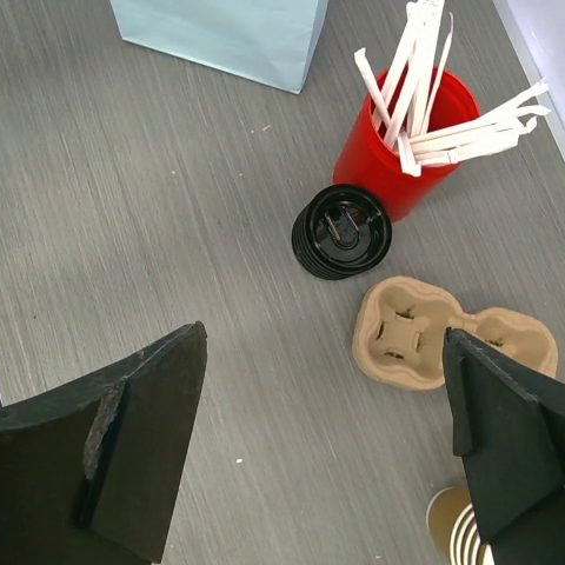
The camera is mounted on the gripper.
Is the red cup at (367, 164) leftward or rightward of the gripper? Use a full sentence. To reach the red cup at (367, 164), the hand has to go right.
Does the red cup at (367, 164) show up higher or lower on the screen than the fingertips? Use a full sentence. The red cup at (367, 164) is higher in the 2D image.
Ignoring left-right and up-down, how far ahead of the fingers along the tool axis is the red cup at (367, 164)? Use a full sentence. Measured along the approach axis, the fingertips are short of the red cup at (367, 164) by 27.9 centimeters.
